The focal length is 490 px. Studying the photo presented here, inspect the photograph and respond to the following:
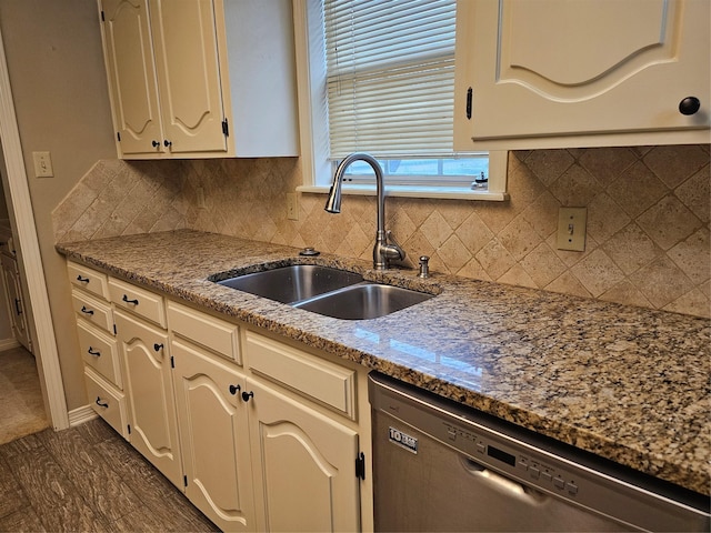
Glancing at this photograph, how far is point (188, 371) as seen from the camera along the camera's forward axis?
5.37ft

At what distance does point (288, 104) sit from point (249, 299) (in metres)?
0.91

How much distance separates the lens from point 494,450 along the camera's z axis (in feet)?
2.61

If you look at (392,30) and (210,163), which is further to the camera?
(210,163)

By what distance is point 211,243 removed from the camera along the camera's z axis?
2266 millimetres

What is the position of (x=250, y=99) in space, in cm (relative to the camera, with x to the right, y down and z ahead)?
(-39, -61, 181)

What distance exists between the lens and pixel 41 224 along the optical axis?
88.8 inches

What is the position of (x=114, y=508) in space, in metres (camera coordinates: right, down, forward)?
(-0.92, 0.93, 1.90)

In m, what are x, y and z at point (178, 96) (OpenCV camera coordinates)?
(-0.71, -0.68, 1.98)

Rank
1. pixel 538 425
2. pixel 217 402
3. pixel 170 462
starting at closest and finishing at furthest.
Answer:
pixel 538 425 < pixel 217 402 < pixel 170 462

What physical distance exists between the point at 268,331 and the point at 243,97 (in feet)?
3.13

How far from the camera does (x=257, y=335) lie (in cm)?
131

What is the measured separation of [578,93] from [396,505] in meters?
0.88

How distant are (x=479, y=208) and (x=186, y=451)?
133 centimetres

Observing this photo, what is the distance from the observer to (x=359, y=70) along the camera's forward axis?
6.01 feet

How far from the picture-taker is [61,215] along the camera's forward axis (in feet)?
7.59

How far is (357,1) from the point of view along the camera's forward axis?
1777 mm

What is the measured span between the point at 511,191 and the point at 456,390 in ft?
2.47

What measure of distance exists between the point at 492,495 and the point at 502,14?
35.5 inches

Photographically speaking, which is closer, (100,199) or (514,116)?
(514,116)

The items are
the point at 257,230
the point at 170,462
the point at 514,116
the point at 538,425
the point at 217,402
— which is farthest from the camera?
the point at 257,230

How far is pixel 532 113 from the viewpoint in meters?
0.98

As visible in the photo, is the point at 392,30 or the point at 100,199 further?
the point at 100,199
